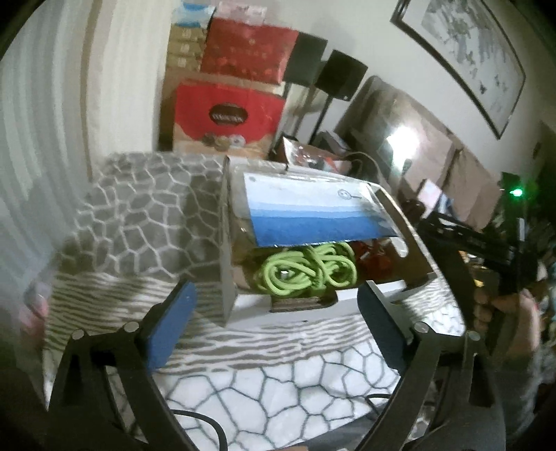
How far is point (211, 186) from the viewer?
29.5 cm

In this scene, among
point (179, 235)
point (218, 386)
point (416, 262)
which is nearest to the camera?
point (218, 386)

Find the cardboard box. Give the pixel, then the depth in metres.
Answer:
[243,309], 0.135 metres

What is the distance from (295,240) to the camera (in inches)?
7.30

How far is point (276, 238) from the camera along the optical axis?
0.18m

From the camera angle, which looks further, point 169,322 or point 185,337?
point 185,337

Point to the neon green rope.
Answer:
(306, 271)

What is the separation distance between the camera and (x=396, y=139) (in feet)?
2.25

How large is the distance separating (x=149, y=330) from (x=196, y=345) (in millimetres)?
112

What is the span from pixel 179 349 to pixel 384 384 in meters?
0.21

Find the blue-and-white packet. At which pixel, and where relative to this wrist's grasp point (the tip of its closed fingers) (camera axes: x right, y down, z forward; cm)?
[313,215], offset (3.8, -4.3, 8.5)

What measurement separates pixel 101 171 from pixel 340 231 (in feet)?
1.14

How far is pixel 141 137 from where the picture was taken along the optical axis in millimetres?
425

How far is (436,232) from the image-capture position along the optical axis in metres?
0.20

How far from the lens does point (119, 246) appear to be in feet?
0.62

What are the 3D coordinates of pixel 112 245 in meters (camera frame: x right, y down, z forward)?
(-0.179, 0.023, 0.185)

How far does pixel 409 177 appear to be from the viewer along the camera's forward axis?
3.096 ft

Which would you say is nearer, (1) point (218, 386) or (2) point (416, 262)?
(1) point (218, 386)

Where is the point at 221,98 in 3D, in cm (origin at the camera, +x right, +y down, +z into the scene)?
(-15.8, -36.3, 53.0)

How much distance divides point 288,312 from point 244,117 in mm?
603
